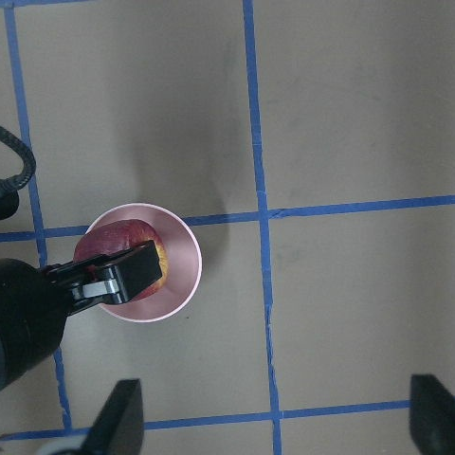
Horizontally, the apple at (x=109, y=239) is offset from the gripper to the left.
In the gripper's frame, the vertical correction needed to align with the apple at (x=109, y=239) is 3 centimetres up.
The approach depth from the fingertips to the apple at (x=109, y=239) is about 21 centimetres.
